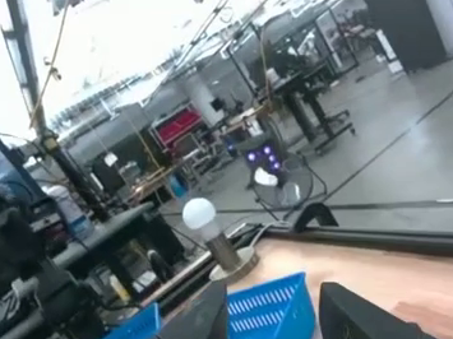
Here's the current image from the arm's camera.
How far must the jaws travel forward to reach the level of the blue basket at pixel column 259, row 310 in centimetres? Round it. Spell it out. Thirty-four centimetres.
